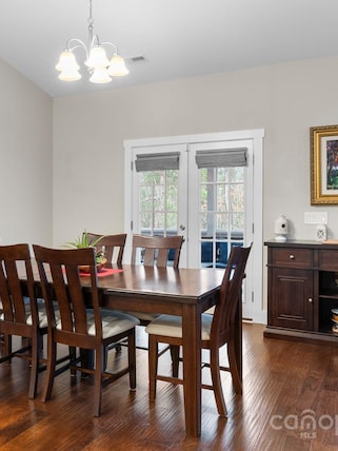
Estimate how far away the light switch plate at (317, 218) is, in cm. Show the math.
Edge pixels: (304, 218), (327, 218)
True span ≈ 24.2 cm
Span in the image = 327 − 304 = 23 px
Focal length ≈ 450 px
Distance = focal length × true span ÷ span in the image = 450 × 24.2 ÷ 23 = 473.5 cm
